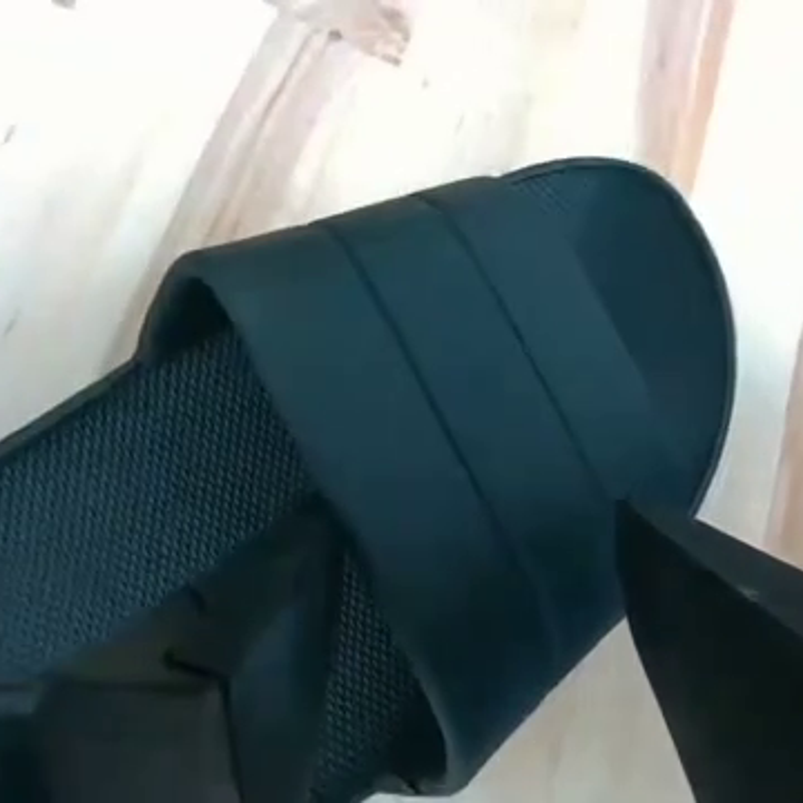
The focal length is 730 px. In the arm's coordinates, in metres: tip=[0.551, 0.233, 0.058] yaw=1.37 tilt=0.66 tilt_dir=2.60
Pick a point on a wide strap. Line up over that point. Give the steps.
Wide strap: pixel (387, 424)
Spot straight below the gripper: (500, 521)
Gap right in the image ≈ -0.018 m
Gap up in the image ≈ 0.014 m
Image right, in the arm's axes = (cos(yaw), sin(yaw)) = (cos(1.37), sin(1.37)) = (0.199, 0.980)
Image up, in the arm's axes = (-sin(yaw), cos(yaw)) = (-0.980, 0.199)
Move = gap right * image right + gap up * image up = -0.018 * (0.199, 0.980) + 0.014 * (-0.980, 0.199) = (-0.017, -0.015) m
New position = tip + move = (0.551, 0.233) + (-0.017, -0.015) = (0.534, 0.218) m
Distance to move = sqrt((-0.017)^2 + (-0.015)^2) = 0.023 m
Lined up already (within 0.02 m)? 0.023 >= 0.02, so no
